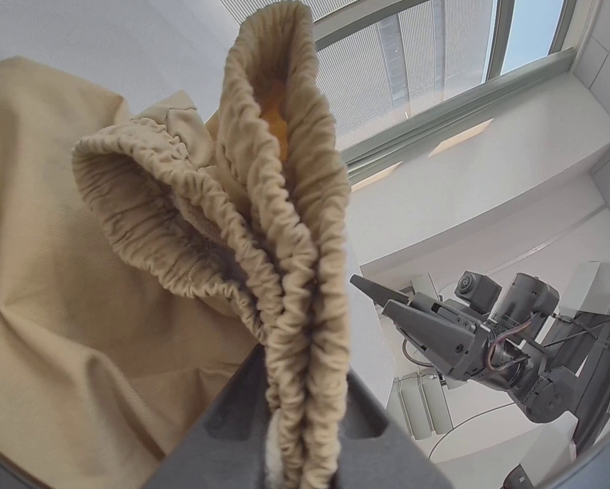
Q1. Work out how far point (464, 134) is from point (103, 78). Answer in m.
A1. Roughly 2.294 m.

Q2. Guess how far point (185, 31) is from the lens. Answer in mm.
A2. Estimated at 328 mm.

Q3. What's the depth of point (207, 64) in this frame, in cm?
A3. 37.0 cm, roughly.

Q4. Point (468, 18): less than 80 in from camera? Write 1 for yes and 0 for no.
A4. 1

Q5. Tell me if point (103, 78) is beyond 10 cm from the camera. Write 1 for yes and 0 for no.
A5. 1

